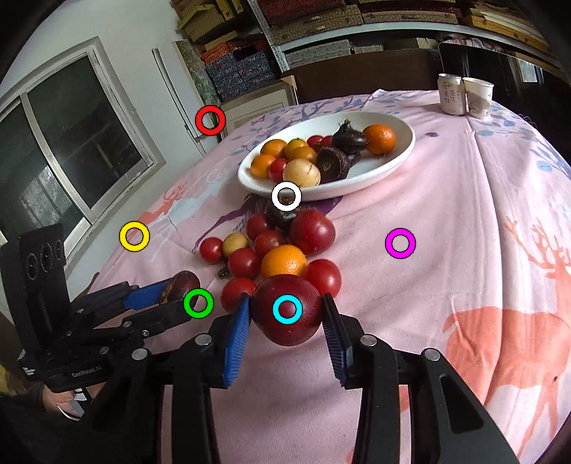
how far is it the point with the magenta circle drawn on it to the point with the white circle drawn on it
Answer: Straight line: 119 mm.
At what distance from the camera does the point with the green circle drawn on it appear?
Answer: The camera is 202 mm from the point with the green circle drawn on it.
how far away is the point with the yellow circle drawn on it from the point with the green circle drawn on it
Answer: Around 289 mm, point to point.
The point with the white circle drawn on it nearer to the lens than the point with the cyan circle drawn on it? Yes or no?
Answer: no
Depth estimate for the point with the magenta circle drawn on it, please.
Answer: Estimated at 168 mm.
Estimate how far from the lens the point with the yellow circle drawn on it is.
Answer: 369 mm, roughly.
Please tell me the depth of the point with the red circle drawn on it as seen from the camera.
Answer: That's 1419 mm.
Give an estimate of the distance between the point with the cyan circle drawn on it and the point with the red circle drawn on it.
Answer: That's roughly 1737 mm.
